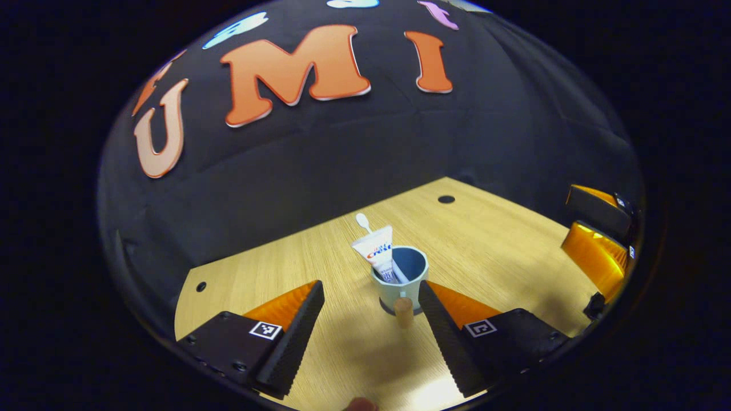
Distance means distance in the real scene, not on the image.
range the point at x=264, y=306 to the point at x=252, y=184 - 0.42 m
the point at x=269, y=137 / the pale blue cup near x=400, y=279 distance - 0.43 m
the wooden desktop near x=503, y=245 distance from lens - 0.26 m
